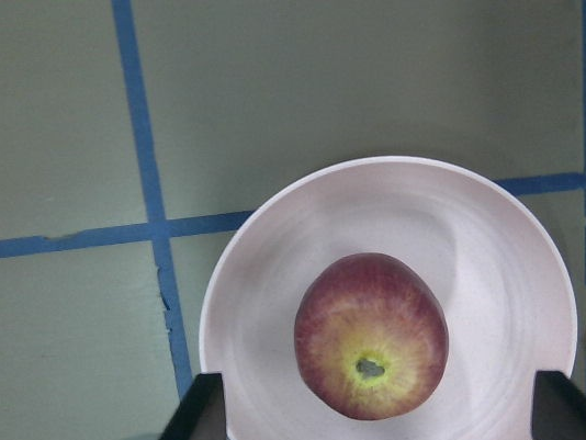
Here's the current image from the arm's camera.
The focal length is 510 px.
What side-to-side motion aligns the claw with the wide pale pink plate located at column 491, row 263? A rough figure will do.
7 centimeters right
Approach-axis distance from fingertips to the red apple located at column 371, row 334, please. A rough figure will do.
6 centimeters
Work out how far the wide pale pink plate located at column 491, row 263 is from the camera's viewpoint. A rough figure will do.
28 centimeters
